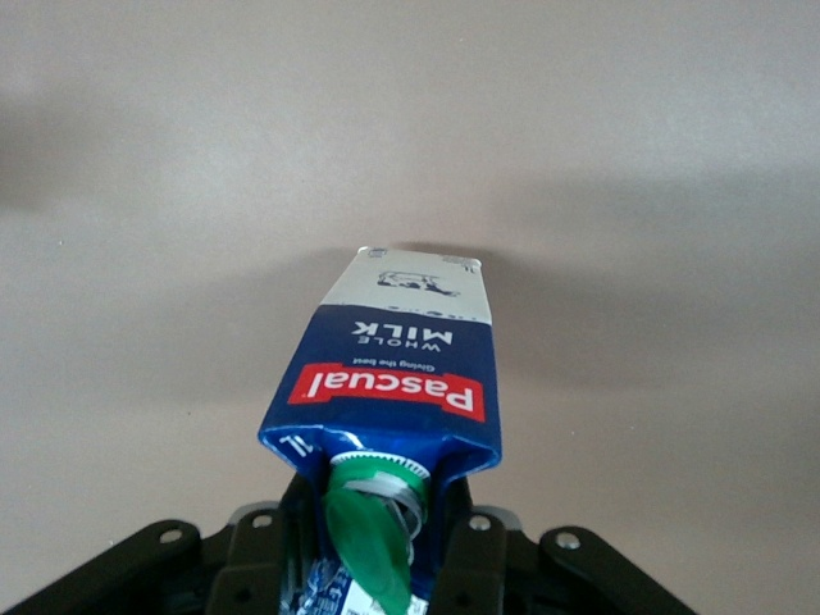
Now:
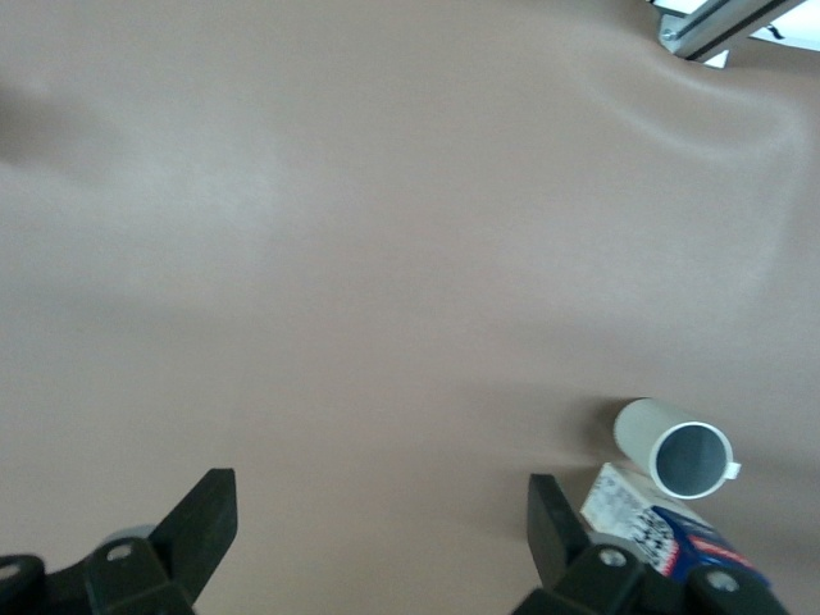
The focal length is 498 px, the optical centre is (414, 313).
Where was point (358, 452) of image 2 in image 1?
[607, 494]
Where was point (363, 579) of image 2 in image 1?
out of view
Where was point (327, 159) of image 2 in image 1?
[478, 68]
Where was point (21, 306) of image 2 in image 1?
[106, 400]
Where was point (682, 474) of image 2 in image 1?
out of view
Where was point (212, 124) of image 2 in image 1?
[285, 64]
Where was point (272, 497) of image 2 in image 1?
hidden
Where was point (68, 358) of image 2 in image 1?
[185, 452]
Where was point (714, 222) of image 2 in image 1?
out of view
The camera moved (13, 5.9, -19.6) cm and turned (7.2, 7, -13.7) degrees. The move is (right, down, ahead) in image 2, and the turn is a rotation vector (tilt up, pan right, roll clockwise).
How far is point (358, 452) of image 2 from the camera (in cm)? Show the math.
Match in image 1: (607, 494)
Lens distortion: small
Corrected for the turn = (607, 494) rotated by (-7.2, -7, 13.7) degrees = (493, 596)
Disparity in y = 596 - 452 = 144 px
Pixels from centre = 596 - 313 = 283 px
Depth = (focal length * move down - pixels from centre * move ahead) / disparity = (498 * 5.9 - 283 * (-19.6)) / 144 = (2938.2 - (-5546.8)) / 144 = 8485 / 144 = 58.9 cm
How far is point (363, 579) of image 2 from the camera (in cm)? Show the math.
Match in image 1: out of view, so can't triangulate
Estimated depth ≈ 60.8 cm
